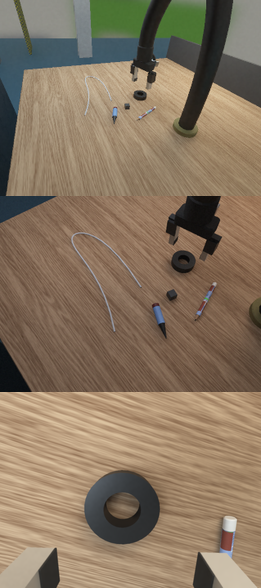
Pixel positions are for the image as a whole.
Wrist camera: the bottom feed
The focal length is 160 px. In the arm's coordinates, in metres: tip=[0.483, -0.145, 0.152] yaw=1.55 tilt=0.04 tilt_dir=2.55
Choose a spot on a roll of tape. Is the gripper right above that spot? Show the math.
Roll of tape: at (114, 524)
Going straight down, the gripper lands at: (127, 513)
Error right in the picture ≈ -0.011 m
Error up in the picture ≈ -0.004 m
Picture right, in the arm's axes = (cos(yaw), sin(yaw)) = (cos(1.55), sin(1.55)) = (0.021, 1.000)
Picture up, in the arm's axes = (-sin(yaw), cos(yaw)) = (-1.000, 0.021)
Move = error right × picture right + error up × picture up = -0.011 × (0.021, 1.000) + (-0.004) × (-1.000, 0.021) = (0.004, -0.011) m
Target = tip + move = (0.483, -0.145) + (0.004, -0.011) = (0.487, -0.156) m
Distance to move = √(0.004² + (-0.011)²) = 0.012 m
Lined up (within 0.02 m)? 0.012 < 0.02, so yes
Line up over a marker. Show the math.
Marker: at (228, 535)
Going straight down, the gripper lands at: (127, 513)
Error right in the picture ≈ 0.097 m
Error up in the picture ≈ -0.015 m
Picture right, in the arm's axes = (cos(yaw), sin(yaw)) = (cos(1.55), sin(1.55)) = (0.021, 1.000)
Picture up, in the arm's axes = (-sin(yaw), cos(yaw)) = (-1.000, 0.021)
Move = error right × picture right + error up × picture up = 0.097 × (0.021, 1.000) + (-0.015) × (-1.000, 0.021) = (0.017, 0.097) m
Target = tip + move = (0.483, -0.145) + (0.017, 0.097) = (0.500, -0.048) m
Distance to move = √(0.017² + 0.097²) = 0.098 m
Lined up already (within 0.02 m)? 0.098 ≥ 0.02, so no
